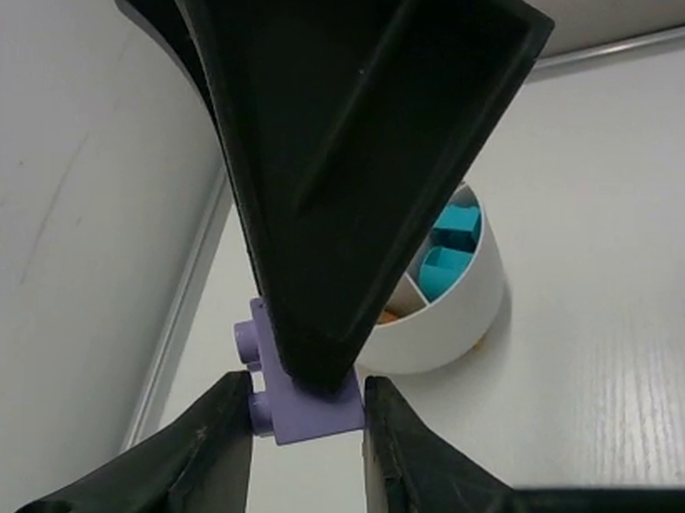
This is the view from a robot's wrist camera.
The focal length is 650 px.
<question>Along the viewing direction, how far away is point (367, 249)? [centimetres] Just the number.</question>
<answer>12.4</answer>
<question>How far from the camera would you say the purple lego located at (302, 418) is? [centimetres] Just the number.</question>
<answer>12.7</answer>
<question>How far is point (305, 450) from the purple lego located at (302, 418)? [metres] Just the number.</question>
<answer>0.393</answer>
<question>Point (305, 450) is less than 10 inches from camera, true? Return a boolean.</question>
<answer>false</answer>
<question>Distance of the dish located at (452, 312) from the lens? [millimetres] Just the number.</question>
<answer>435</answer>
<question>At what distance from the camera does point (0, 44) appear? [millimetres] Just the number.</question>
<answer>578</answer>
